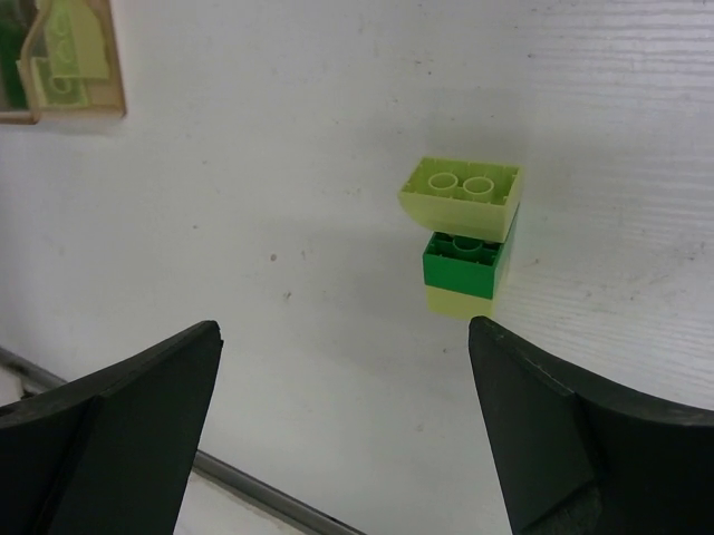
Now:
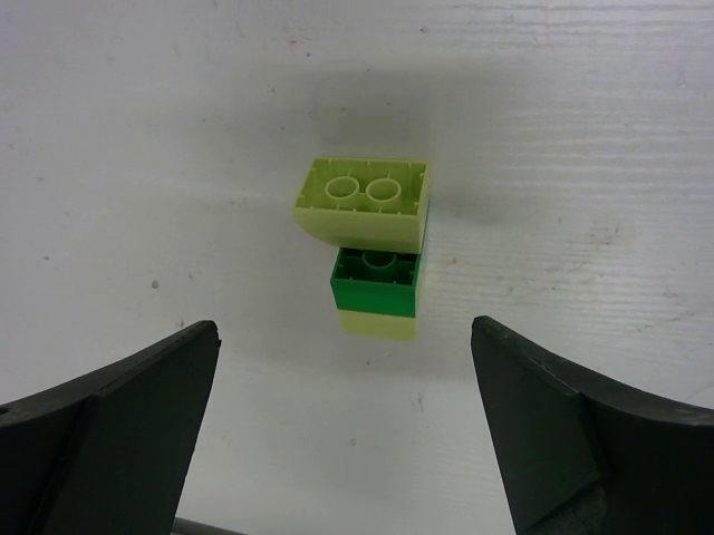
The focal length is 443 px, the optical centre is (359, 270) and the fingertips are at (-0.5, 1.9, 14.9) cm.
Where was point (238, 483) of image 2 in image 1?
[312, 453]
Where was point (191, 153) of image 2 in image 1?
[322, 148]
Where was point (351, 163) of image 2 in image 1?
[454, 163]
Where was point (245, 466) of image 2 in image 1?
[321, 437]
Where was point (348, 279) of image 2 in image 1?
[438, 256]
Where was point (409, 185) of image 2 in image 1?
[502, 184]
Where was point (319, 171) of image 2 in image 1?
[425, 167]
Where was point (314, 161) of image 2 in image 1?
[422, 159]
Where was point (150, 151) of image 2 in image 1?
[290, 145]
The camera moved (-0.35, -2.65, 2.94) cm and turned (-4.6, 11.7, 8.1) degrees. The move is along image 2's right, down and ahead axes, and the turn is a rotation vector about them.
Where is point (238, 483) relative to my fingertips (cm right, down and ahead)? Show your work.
Same point in image 1: (312, 453)
Lens distortion: small
Without the rotation = (312, 453) rotated by (4.6, -11.7, -8.1) degrees = (245, 430)
Shift in y = 430 − 483 = -53 px
Pixels from centre = 430 − 270 = 160 px
Depth = (focal length × move down − pixels from centre × move ahead) ÷ shift = (443 × (-2.65) − 160 × 2.94) ÷ (-53) = (-1173.95 − 470.4) ÷ (-53) = -1644.35 ÷ (-53) = 31.0 cm
Right of the camera ≈ -8.5 cm
Down from the camera ≈ 15.0 cm
Offset = (right, down, depth) − fingertips = (-8.5, 15.0, 31.0) − (-0.5, 1.9, 14.9) = (-8.0, 13.1, 16.1) cm
If I closed now, would that point be between the fingertips? no
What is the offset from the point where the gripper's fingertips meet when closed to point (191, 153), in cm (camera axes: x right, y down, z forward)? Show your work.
Same point in image 1: (322, 148)
Lens distortion: small
Without the rotation = (322, 148) rotated by (4.6, -11.7, -8.1) degrees = (205, 116)
Shift in y = 116 − 153 = -37 px
Pixels from centre = 116 − 270 = -154 px
Depth = (focal length × move down − pixels from centre × move ahead) ÷ shift = (443 × (-2.65) − (-154) × 2.94) ÷ (-37) = (-1173.95 − (-452.76)) ÷ (-37) = -721.19 ÷ (-37) = 19.5 cm
Right of the camera = (x − centre x) × depth ÷ focal length = (191 − 359) × 19.5 ÷ 443 = -7.4 cm
Down from the camera = (y − centre y) × depth ÷ focal length = (153 − 270) × 19.5 ÷ 443 = -5.2 cm
Offset = (right, down, depth) − fingertips = (-7.4, -5.2, 19.5) − (-0.5, 1.9, 14.9) = (-6.9, -7.1, 4.6) cm
If I closed now, would that point be between the fingertips? no
